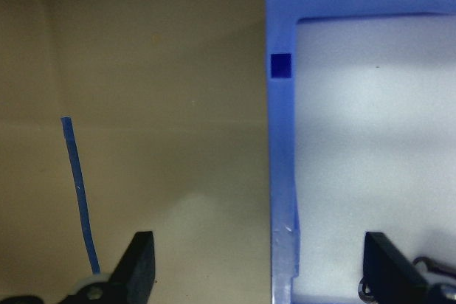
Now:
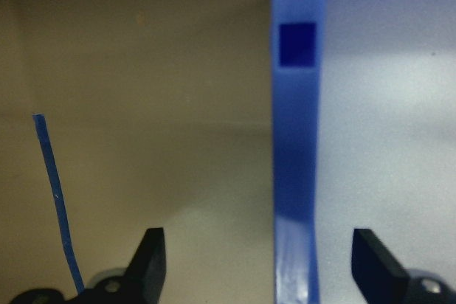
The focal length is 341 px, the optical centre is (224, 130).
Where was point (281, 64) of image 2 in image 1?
[275, 73]
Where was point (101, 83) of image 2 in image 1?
[122, 90]
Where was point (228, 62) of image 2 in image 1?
[226, 73]
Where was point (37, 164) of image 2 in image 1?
[62, 160]
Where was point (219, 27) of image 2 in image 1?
[219, 47]
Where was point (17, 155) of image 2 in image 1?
[45, 152]
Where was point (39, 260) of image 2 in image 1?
[58, 246]
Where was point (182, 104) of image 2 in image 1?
[189, 107]
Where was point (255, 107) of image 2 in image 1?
[247, 108]
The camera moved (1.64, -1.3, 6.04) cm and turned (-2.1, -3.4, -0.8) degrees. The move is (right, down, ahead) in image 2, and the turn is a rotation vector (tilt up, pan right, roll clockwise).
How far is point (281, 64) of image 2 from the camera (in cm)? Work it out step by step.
Same point in image 1: (275, 73)
Lens distortion: small
With the camera's turn undone = (275, 73) rotated by (2.1, 3.4, 0.8) degrees = (297, 60)
Disparity in x = 297 − 281 = 16 px
Pixels from centre = 297 − 224 = 73 px
Depth = (focal length × move right − pixels from centre × move ahead) ÷ disparity = (341 × 1.64 − 73 × 6.04) ÷ 16 = (559.24 − 440.92) ÷ 16 = 118.32 ÷ 16 = 7.4 cm
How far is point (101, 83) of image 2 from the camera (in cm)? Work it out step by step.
Same point in image 1: (122, 90)
Lens distortion: small
With the camera's turn undone = (122, 90) rotated by (2.1, 3.4, 0.8) degrees = (144, 77)
Disparity in x = 144 − 101 = 43 px
Pixels from centre = 144 − 224 = -80 px
Depth = (focal length × move right − pixels from centre × move ahead) ÷ disparity = (341 × 1.64 − (-80) × 6.04) ÷ 43 = (559.24 − (-483.2)) ÷ 43 = 1042.44 ÷ 43 = 24.2 cm
